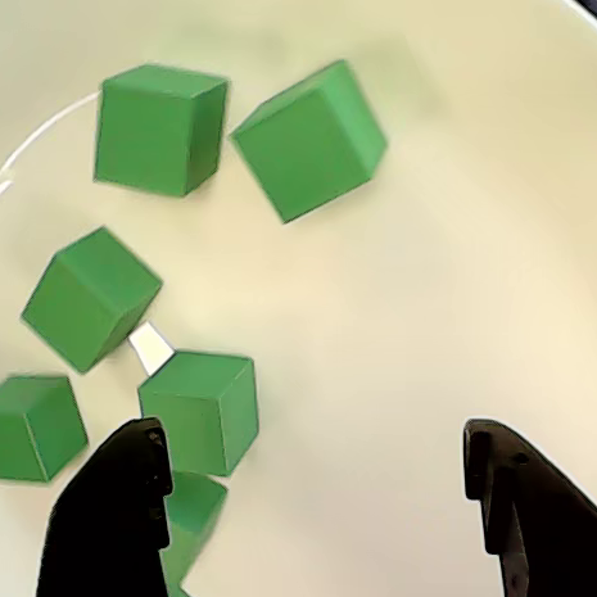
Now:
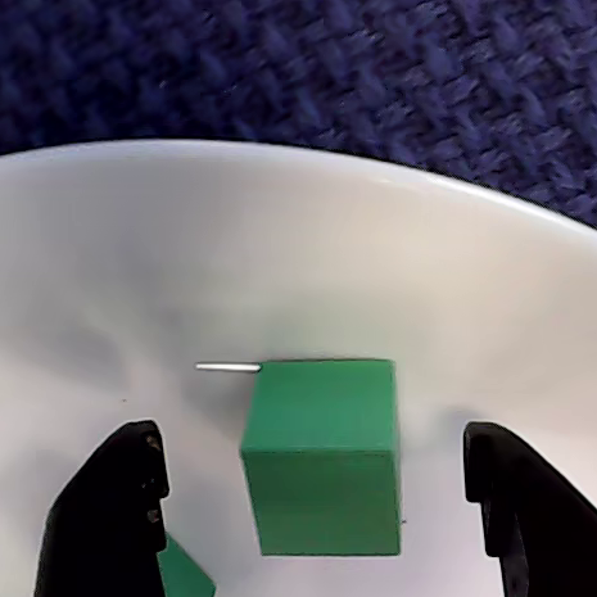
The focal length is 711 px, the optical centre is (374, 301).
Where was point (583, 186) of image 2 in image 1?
out of view
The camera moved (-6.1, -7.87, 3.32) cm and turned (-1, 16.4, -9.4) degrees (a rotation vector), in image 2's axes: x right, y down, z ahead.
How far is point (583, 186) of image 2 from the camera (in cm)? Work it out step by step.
In image 1: out of view, so can't triangulate
Estimated depth ≈ 9.8 cm
